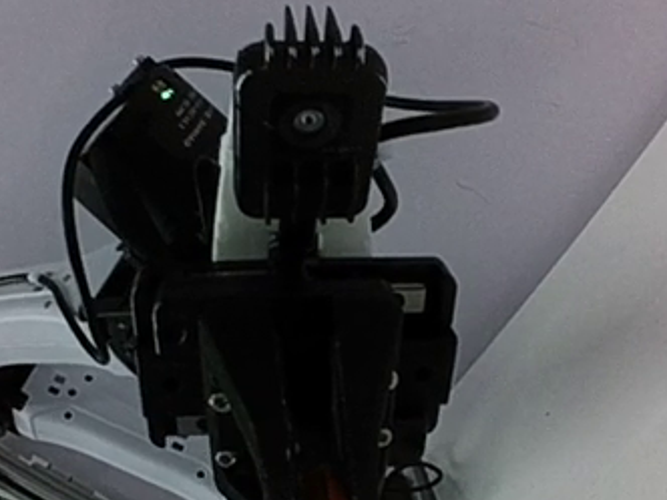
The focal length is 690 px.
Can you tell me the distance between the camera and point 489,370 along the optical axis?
0.643 m

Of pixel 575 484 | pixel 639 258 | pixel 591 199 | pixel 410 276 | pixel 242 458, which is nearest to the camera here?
pixel 242 458

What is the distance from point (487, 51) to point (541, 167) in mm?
125

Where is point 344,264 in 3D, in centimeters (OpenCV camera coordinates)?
(0.3, 0.4, 21.4)

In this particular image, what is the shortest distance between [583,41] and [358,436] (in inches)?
22.61

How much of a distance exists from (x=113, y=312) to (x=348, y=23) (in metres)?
0.382

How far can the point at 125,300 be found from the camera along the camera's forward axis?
0.333m

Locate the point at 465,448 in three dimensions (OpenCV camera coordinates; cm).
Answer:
(11.8, 17.6, 59.1)

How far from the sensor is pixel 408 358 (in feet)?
0.729

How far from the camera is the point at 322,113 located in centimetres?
16.5

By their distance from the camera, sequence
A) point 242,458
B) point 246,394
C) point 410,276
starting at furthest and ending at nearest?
point 410,276, point 242,458, point 246,394

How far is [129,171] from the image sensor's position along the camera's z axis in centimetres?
25.6

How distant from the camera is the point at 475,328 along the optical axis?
69.2cm

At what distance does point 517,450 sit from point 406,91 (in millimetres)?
332

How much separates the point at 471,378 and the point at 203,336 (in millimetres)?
513

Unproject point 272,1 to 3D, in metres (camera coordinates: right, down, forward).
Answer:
(-0.054, -0.224, 0.594)

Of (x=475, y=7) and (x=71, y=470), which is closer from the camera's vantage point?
(x=475, y=7)

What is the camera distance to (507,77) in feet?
2.063

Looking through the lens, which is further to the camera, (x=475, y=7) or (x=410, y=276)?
(x=475, y=7)

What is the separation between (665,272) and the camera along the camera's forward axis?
497 millimetres

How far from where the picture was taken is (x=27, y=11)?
573 millimetres

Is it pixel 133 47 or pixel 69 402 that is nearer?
pixel 69 402

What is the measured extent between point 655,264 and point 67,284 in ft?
1.416
